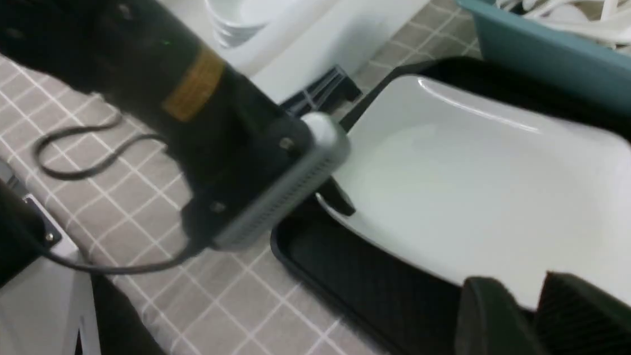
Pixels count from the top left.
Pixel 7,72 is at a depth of 0.719 metres.
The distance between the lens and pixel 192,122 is 0.285 metres.
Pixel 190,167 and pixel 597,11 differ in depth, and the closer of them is pixel 190,167.
